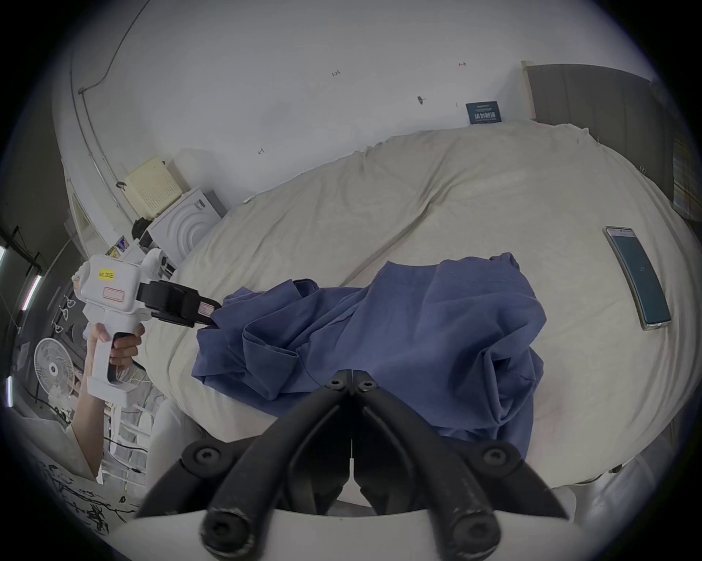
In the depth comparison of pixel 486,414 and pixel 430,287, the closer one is pixel 486,414.
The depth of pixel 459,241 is 24.8 centimeters.
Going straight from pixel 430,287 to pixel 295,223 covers 41.8 centimeters.
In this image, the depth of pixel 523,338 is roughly 10.1 centimeters.
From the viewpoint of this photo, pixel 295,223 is 50.1 centimeters away.
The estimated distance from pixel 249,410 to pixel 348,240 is 29.9 centimeters.
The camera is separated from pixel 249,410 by 20.1 centimeters.
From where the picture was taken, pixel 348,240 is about 35.3 centimeters away.
